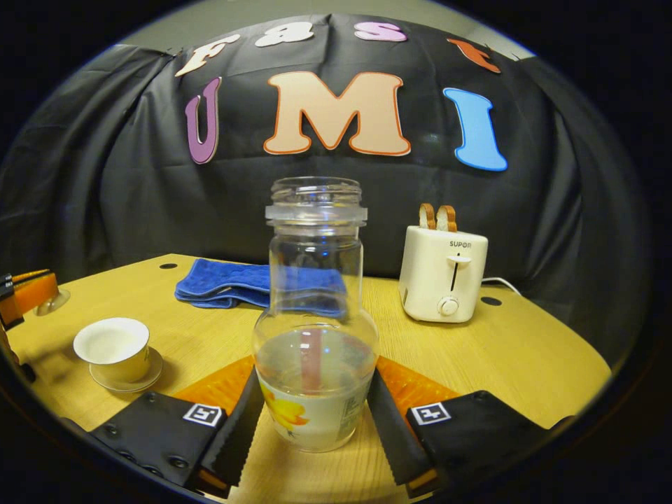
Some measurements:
(1) Where along the depth axis is the spot at column 267, row 425, counting from the camera? Use a full sentence.
Solution: From the viewpoint of this photo, the spot at column 267, row 425 is 12.2 cm away.
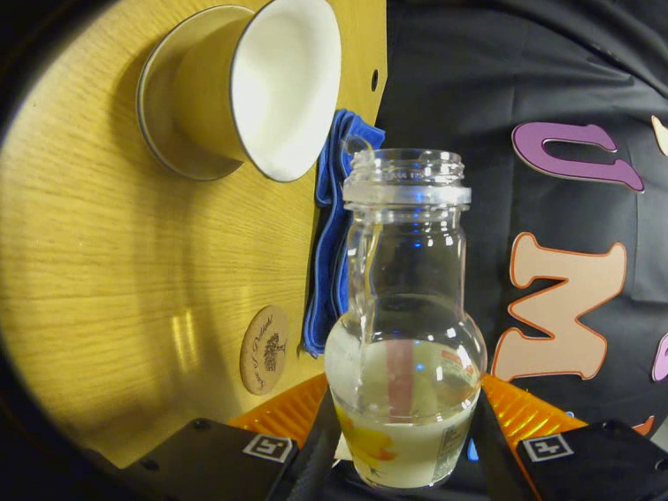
(2) Where along the depth axis is the folded blue towel at column 327, row 258, counting from the camera? Use a full sentence.
Solution: From the viewpoint of this photo, the folded blue towel at column 327, row 258 is 34.7 cm away.
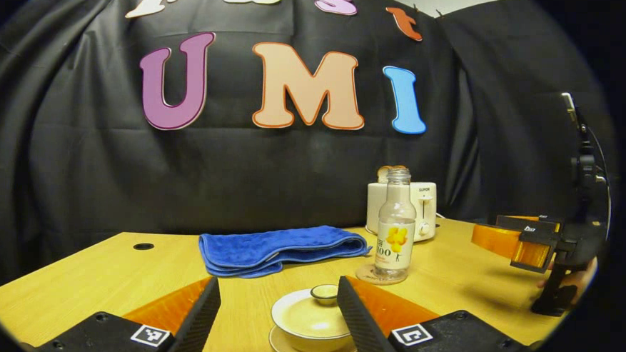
(3) Where along the depth axis is the coaster at column 372, row 275, counting from the camera? Use a full sentence.
Solution: From the viewpoint of this photo, the coaster at column 372, row 275 is 33.9 cm away.
